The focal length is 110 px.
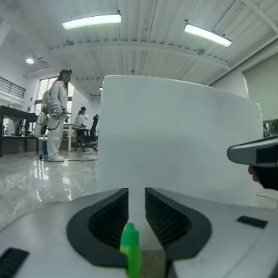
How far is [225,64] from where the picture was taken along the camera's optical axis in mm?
2388

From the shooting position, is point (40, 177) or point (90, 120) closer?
point (40, 177)

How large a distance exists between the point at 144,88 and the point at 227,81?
4.557 meters

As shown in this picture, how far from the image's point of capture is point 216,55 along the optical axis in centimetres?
223.0

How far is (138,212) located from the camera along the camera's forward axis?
27.2 centimetres

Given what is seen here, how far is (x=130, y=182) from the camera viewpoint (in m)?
0.262

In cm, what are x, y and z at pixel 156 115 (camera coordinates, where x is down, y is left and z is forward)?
(-6.0, -4.4, 26.3)

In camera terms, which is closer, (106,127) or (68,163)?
(106,127)

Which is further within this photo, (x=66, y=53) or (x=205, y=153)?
(x=66, y=53)

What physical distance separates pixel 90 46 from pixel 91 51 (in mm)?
405

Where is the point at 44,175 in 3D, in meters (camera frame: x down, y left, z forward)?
(0.397, 1.011, 0.872)

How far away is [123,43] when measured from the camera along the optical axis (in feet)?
7.012

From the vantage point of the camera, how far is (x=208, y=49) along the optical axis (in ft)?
6.931

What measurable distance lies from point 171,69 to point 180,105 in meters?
4.032

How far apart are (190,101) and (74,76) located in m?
5.139

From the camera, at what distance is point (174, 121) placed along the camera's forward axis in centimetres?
26.8

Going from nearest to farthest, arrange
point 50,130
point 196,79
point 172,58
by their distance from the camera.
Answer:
point 50,130, point 172,58, point 196,79

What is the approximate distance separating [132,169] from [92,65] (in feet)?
13.807

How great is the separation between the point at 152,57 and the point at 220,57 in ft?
7.128

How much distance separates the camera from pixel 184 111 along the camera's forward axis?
0.884 feet

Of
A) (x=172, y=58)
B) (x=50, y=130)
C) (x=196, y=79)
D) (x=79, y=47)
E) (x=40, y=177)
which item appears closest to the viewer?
(x=40, y=177)

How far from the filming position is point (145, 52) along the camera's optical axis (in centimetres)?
260.4

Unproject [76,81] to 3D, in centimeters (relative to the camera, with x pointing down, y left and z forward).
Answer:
(-255.4, 281.0, 394.8)
